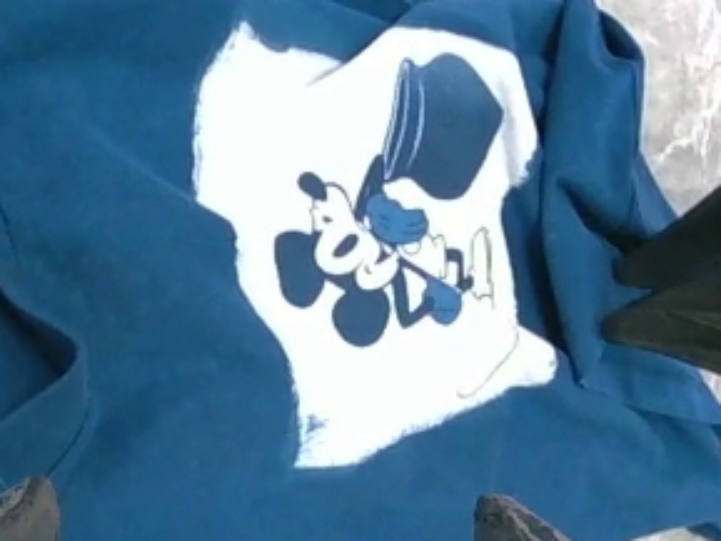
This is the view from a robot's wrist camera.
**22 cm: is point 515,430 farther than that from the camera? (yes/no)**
yes

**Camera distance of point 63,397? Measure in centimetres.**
It's about 25.6 cm away.

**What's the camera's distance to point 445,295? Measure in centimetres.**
Close to 40.4 cm.

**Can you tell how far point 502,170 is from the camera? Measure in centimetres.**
Depth: 45.1 cm.

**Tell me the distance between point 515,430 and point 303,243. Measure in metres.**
approx 0.151 m

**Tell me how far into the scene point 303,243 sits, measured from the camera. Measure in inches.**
It's roughly 14.5 in from the lens.

